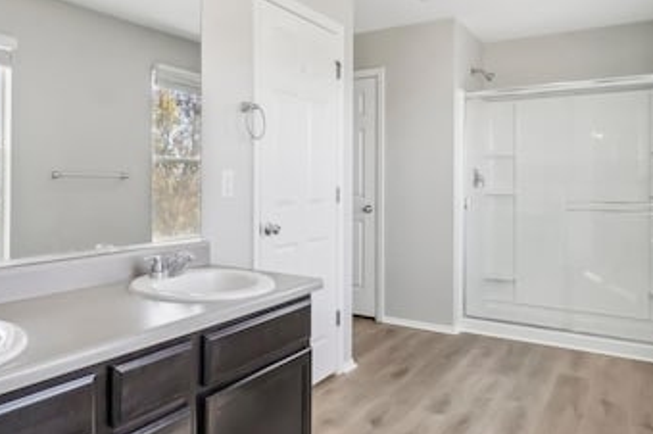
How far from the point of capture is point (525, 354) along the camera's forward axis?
404cm

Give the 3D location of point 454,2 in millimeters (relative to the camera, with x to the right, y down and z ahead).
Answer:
(873, -1516, 3919)

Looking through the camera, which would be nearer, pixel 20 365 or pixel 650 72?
pixel 20 365

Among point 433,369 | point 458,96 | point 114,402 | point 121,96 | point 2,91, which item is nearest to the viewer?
point 114,402

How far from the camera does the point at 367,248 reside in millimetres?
4674

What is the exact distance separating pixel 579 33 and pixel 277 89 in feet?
10.5

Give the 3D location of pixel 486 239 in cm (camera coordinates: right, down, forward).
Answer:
(127, 17, 469)

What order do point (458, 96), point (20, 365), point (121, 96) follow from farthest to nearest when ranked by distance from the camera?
point (458, 96) → point (121, 96) → point (20, 365)

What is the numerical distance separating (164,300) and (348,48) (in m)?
2.32

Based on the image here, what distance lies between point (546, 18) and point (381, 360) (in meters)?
2.89

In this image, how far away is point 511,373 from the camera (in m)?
3.62

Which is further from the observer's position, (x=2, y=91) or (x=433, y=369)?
(x=433, y=369)

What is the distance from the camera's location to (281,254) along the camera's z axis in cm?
281

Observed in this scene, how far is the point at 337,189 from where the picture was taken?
10.9 feet

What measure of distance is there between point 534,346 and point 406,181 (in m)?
1.52

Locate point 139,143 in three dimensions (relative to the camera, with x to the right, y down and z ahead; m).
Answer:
(-0.70, -0.28, 1.93)

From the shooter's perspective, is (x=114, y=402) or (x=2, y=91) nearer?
(x=114, y=402)

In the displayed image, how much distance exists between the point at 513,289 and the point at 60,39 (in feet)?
12.9

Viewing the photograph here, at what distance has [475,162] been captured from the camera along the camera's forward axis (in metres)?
4.64

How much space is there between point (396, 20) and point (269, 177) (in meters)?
2.26

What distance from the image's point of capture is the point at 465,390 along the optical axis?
3279mm

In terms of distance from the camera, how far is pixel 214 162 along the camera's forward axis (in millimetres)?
2290

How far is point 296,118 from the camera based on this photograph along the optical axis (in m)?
2.90
